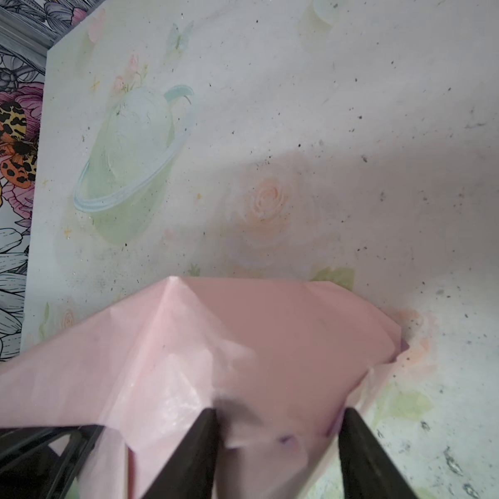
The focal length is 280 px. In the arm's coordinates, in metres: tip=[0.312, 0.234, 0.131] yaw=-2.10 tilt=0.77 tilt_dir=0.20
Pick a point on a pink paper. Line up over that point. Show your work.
Pink paper: pixel (187, 357)
Where the gripper would land: (275, 424)
Offset right in the image ~ -0.028 m
Offset up in the image ~ 0.020 m
Image right, in the arm's axes = (cos(yaw), sin(yaw)) = (cos(-2.10), sin(-2.10)) = (-0.505, -0.863)
Image up, in the arm's axes = (-sin(yaw), cos(yaw)) = (0.863, -0.505)
Move = offset right * image right + offset up * image up = -0.028 * (-0.505, -0.863) + 0.020 * (0.863, -0.505) = (0.031, 0.014) m
Goal = tip + move = (0.312, 0.234) + (0.031, 0.014) = (0.343, 0.248) m
Length of the move = sqrt(0.031**2 + 0.014**2) = 0.034 m
Lined up before moving (within 0.02 m)? 0.034 >= 0.02, so no
